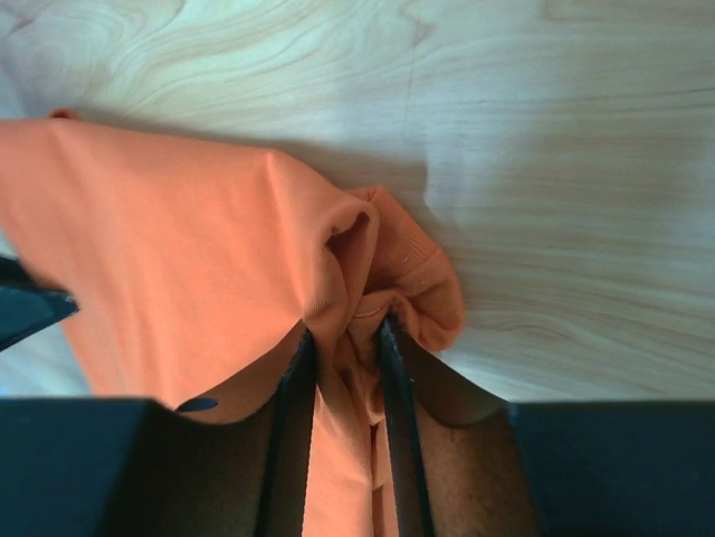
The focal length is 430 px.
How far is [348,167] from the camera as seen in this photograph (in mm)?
134

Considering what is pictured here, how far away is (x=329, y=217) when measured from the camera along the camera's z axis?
117 millimetres

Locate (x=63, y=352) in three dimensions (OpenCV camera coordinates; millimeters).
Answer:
(-248, 74, 367)

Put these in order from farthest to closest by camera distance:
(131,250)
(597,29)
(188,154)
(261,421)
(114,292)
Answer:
(114,292) → (131,250) → (188,154) → (597,29) → (261,421)

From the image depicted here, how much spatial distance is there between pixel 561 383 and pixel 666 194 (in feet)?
0.194

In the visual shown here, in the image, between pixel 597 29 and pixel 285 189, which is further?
pixel 285 189

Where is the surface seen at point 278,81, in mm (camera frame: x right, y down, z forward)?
(-23, -58, 134)

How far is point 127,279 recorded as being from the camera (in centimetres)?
19.8

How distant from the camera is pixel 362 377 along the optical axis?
0.134 metres

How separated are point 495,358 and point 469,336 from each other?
0.033ft

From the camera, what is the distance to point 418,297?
0.128 metres

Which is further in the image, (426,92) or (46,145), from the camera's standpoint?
(46,145)

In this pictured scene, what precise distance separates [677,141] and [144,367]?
0.229 metres

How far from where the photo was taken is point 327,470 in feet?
0.521

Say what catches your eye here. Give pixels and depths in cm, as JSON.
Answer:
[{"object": "orange t-shirt", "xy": [190, 246], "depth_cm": 16.7}]

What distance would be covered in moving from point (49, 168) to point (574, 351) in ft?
0.739

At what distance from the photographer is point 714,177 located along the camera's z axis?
8.7 centimetres

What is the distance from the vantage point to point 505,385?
0.135 metres
